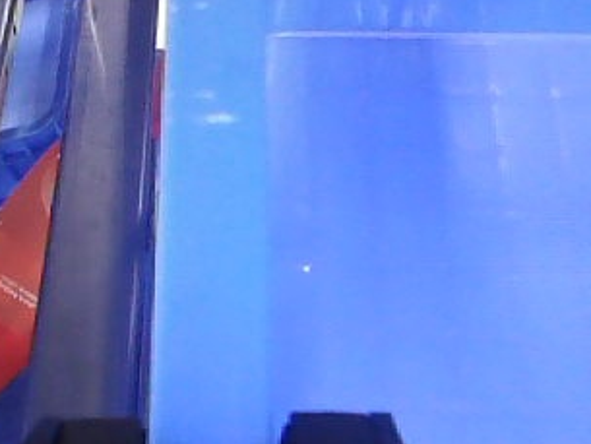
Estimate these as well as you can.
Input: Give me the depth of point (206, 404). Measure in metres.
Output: 0.110 m.
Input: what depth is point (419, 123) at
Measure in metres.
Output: 0.332 m.
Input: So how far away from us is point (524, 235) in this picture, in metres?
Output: 0.315 m.
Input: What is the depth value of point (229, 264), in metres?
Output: 0.113 m.
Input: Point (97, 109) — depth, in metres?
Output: 0.425 m.
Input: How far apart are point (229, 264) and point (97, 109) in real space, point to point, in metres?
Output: 0.327 m.
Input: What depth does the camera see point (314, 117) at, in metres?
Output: 0.331 m.
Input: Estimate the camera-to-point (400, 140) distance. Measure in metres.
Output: 0.328 m.
